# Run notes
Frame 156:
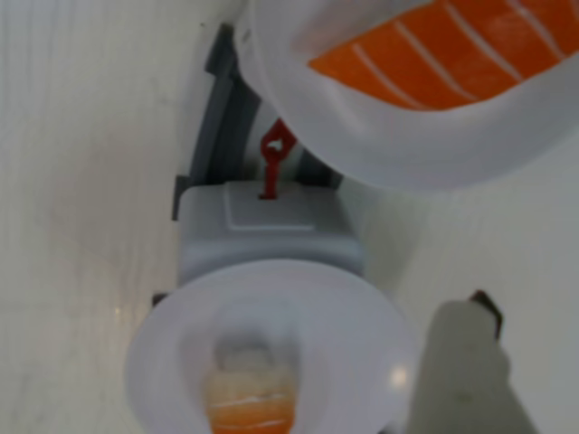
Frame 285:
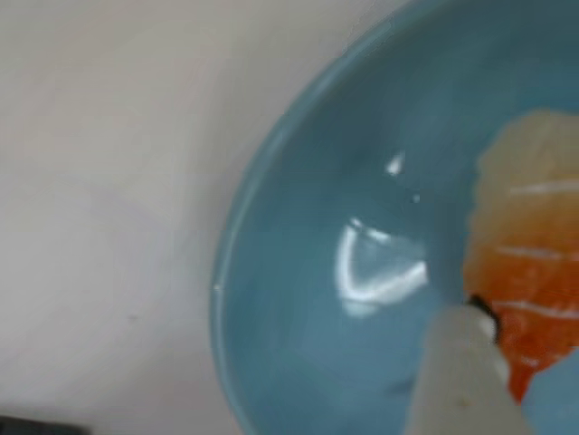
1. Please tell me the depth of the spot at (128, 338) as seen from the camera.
approximately 183 millimeters
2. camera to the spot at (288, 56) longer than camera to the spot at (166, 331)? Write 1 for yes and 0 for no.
0
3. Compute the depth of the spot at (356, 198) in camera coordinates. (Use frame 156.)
approximately 267 millimeters
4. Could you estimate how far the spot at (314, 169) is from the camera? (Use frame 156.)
approximately 257 millimeters
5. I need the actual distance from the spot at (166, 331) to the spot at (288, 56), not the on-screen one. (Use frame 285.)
approximately 92 millimeters
